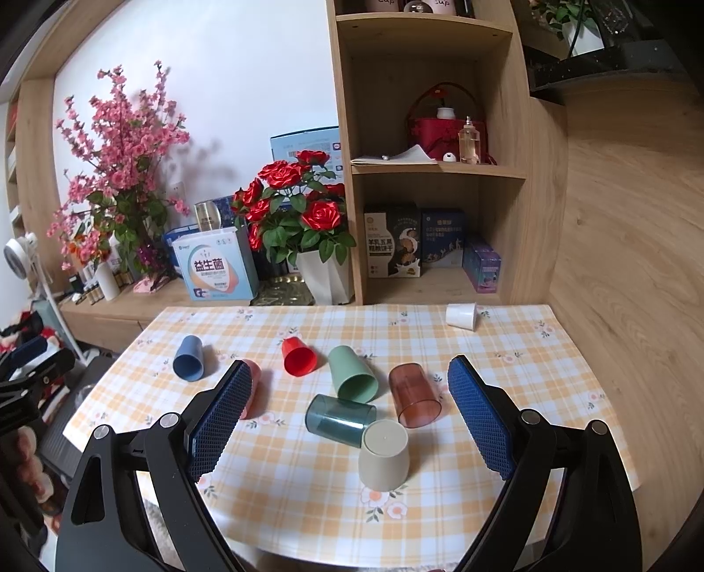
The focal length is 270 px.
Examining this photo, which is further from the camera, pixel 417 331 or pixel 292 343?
pixel 417 331

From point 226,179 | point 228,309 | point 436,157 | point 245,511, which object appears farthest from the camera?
point 226,179

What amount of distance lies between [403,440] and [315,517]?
166 millimetres

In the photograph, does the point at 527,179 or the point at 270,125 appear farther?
the point at 270,125

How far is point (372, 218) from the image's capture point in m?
0.791

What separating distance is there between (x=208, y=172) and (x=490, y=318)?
112.1cm

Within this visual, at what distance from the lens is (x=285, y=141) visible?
2.528ft

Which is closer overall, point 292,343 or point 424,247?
point 292,343

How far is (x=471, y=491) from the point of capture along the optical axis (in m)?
0.267

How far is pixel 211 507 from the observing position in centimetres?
26.1

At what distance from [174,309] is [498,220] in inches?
41.49

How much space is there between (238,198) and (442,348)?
0.646 m

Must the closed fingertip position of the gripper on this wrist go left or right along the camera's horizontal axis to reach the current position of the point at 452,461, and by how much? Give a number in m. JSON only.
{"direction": "right", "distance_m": 0.151}

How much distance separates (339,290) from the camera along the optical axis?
72.2 cm

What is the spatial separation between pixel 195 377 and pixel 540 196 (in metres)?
0.882

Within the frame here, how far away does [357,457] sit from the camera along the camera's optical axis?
13.61 inches

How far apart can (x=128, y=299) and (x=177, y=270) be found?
0.304 m

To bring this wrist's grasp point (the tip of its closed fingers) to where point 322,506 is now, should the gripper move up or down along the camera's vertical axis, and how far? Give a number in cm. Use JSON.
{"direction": "down", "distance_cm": 24.9}

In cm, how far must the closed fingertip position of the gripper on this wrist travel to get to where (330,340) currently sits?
47.7

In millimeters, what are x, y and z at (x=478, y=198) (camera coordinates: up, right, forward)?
(325, 453, 826)

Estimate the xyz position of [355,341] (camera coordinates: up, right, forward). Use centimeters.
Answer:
(-10.7, 1.8, 58.5)

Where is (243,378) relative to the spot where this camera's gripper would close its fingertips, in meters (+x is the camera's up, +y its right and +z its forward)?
(0.001, -0.044, -0.027)

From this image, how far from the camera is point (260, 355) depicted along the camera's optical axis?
56.7 cm

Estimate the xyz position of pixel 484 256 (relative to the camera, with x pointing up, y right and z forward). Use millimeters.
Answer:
(104, 395, 713)

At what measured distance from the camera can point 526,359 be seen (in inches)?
18.31

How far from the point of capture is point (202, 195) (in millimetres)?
977

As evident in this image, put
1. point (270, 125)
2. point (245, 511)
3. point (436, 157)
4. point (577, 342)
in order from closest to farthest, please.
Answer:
1. point (245, 511)
2. point (577, 342)
3. point (436, 157)
4. point (270, 125)
